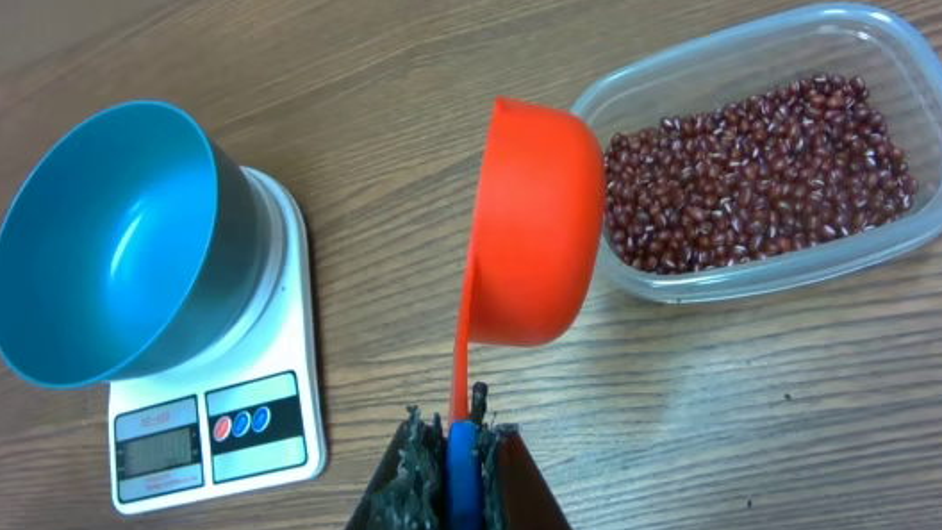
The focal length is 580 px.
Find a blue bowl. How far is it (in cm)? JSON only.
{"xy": [122, 281], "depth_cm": 39.1}
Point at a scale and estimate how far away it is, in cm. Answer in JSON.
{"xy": [218, 420], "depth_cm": 35.4}
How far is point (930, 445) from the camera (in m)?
0.255
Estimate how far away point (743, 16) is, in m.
0.349
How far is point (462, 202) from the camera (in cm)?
37.0
